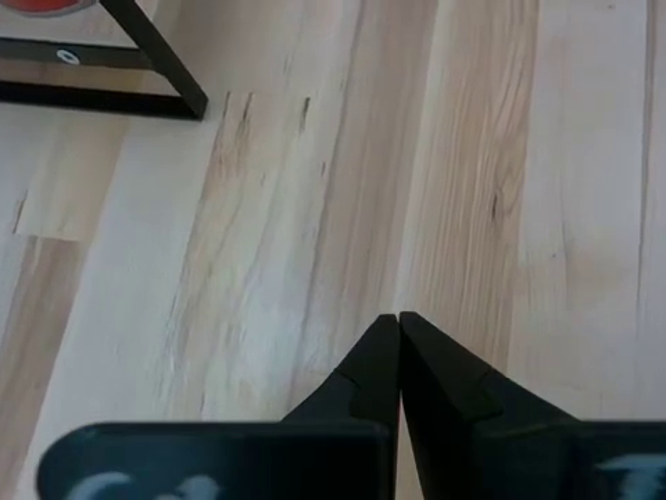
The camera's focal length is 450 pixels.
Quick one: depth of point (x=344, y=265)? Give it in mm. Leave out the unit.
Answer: 180
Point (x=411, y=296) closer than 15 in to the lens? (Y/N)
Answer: Y.
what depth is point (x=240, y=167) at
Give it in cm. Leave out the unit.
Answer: 19.8
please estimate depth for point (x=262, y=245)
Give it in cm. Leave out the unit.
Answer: 18.7
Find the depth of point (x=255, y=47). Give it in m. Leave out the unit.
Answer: 0.213
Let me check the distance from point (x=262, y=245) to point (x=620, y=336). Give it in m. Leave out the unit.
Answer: 0.141
